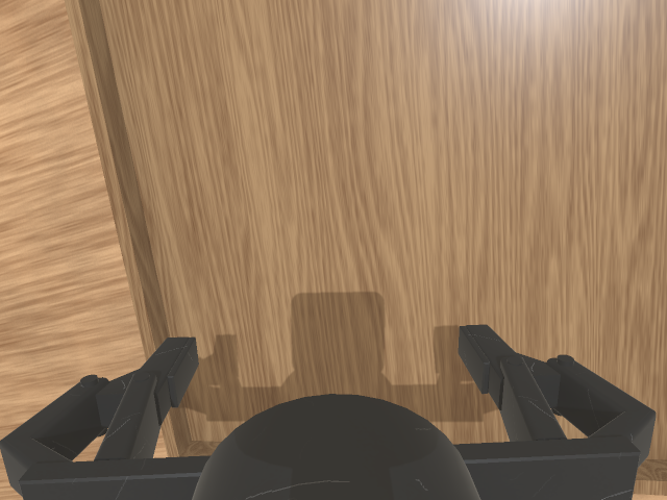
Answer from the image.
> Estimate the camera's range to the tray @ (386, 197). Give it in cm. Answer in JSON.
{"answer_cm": 20.5}
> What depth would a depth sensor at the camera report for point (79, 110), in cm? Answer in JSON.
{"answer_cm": 23.1}
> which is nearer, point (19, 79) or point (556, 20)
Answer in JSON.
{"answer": "point (556, 20)"}
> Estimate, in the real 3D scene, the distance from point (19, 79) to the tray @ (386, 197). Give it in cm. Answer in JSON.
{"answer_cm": 19.5}
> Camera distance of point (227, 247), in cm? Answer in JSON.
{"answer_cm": 22.8}
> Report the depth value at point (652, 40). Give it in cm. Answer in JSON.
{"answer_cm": 17.0}
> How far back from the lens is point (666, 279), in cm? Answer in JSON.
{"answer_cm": 18.9}
